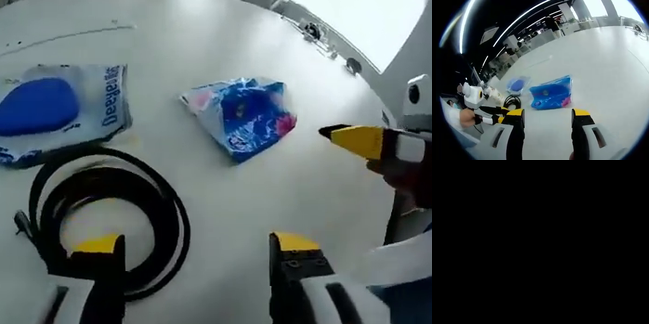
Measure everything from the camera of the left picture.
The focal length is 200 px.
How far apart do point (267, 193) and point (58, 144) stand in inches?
7.81

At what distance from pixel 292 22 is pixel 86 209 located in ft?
5.25

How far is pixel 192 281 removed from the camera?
123 mm

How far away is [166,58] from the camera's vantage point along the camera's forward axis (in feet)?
0.83

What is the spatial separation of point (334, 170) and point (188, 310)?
0.854 ft

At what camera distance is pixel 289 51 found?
19.83 inches

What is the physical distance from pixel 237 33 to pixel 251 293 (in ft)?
1.69

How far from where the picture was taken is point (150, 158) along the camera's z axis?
0.533ft

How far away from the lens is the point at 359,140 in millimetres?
131

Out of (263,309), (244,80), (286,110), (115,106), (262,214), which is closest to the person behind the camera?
(263,309)

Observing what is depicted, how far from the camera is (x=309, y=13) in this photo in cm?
153.8

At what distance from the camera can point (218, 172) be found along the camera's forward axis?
0.18 meters

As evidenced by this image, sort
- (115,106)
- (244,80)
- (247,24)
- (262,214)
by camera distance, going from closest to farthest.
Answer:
(115,106) < (262,214) < (244,80) < (247,24)

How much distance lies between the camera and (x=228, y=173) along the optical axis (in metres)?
0.18

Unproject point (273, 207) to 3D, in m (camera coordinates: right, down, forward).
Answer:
(0.057, 0.045, 0.183)

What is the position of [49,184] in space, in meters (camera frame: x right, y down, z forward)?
(-0.131, 0.021, 0.114)

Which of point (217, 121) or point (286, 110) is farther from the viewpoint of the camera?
point (286, 110)

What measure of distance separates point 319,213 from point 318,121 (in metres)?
0.19

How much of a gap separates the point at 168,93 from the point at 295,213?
0.635 feet

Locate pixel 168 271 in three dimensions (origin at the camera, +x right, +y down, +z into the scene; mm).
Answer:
(-32, 79, 121)

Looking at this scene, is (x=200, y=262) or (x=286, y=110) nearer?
(x=200, y=262)

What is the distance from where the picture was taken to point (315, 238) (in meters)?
0.18

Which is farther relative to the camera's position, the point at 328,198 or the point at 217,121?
the point at 328,198
